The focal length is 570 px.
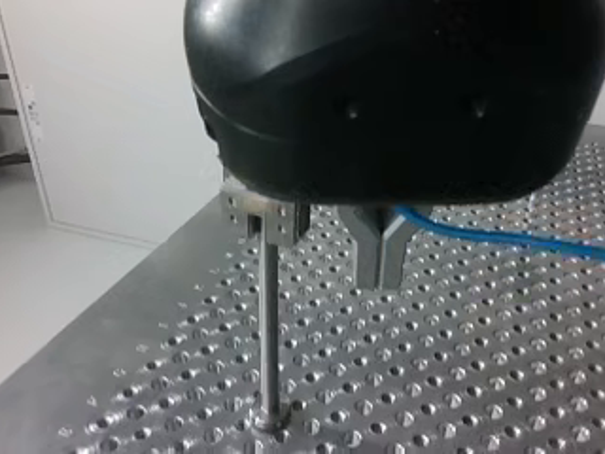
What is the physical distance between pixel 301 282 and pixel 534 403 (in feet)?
0.509

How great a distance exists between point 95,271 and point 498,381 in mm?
1470

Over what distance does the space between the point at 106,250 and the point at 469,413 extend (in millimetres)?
1557

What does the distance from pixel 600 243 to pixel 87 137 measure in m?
1.417

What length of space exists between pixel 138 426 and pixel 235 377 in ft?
0.168

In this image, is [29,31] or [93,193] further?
[93,193]

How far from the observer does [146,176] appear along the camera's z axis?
5.144 ft

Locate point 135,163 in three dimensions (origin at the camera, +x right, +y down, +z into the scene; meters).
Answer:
(-0.443, -0.168, 1.558)

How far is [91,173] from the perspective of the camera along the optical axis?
5.340 ft

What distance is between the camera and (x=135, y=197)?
5.305ft

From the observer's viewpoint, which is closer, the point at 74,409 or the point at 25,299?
the point at 74,409

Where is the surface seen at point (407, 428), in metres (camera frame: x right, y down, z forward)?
(0.049, 0.095, 0.268)

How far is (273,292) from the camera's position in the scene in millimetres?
234

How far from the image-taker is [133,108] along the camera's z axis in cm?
147.3

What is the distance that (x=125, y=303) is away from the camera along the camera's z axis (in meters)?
0.348

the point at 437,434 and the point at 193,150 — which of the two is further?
the point at 193,150

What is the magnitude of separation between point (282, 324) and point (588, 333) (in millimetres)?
179

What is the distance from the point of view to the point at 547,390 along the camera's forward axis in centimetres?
28.9

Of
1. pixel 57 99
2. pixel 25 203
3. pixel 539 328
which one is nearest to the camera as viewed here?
pixel 539 328

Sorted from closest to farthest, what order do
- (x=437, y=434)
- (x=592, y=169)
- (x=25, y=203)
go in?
(x=437, y=434) < (x=592, y=169) < (x=25, y=203)

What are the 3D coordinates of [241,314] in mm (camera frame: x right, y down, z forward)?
(-36, 52, 340)

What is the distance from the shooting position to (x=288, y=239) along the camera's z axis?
210 millimetres

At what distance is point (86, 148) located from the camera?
159.1cm
